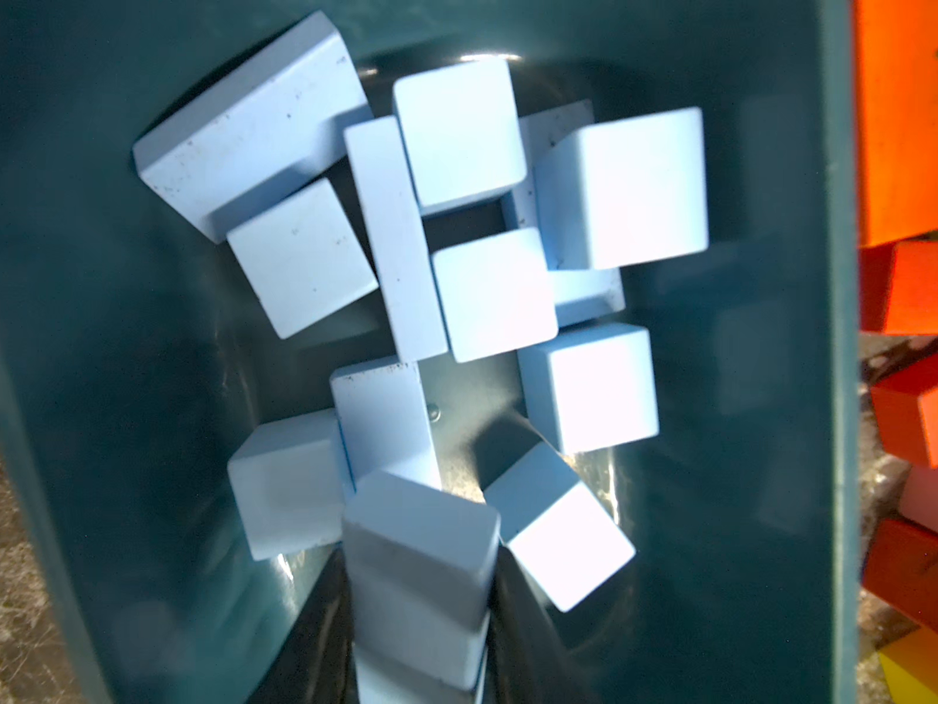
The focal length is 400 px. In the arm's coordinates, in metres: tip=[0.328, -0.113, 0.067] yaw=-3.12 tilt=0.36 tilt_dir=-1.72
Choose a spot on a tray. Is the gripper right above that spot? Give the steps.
Tray: pixel (40, 305)
Where the gripper would land: (411, 564)
Offset right in the picture ≈ -0.075 m
Offset up in the picture ≈ 0.060 m
Picture right, in the arm's axes = (cos(yaw), sin(yaw)) = (cos(-3.12), sin(-3.12)) = (-1.000, -0.022)
Picture up, in the arm's axes = (-sin(yaw), cos(yaw)) = (0.022, -1.000)
Move = offset right × picture right + offset up × picture up = -0.075 × (-1.000, -0.022) + 0.060 × (0.022, -1.000) = (0.076, -0.058) m
New position = tip + move = (0.328, -0.113) + (0.076, -0.058) = (0.404, -0.171) m
Length of the move = √(0.076² + (-0.058)²) = 0.096 m
Lined up (within 0.02 m)? 0.096 ≥ 0.02, so no
